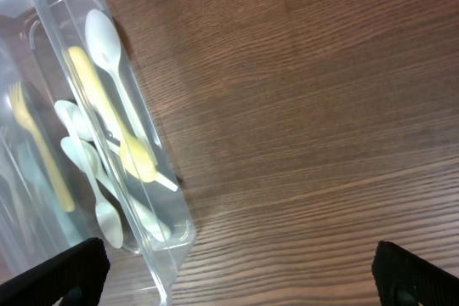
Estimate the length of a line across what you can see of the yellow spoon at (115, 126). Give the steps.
Actual size ≈ 15.7 cm
Edges: (70, 48), (148, 181)
Size in pixels = √((148 − 70)² + (181 − 48)²) = 154 px
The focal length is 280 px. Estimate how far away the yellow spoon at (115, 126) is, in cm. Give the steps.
Depth = focal length × actual size / size in pixels = 280 × 15.7 / 154 = 28.5 cm
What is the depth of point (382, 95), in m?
0.24
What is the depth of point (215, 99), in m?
0.27
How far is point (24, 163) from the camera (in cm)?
33.6
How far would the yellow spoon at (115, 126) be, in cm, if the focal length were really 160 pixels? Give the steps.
Depth = focal length × actual size / size in pixels = 160 × 15.7 / 154 = 16.3 cm
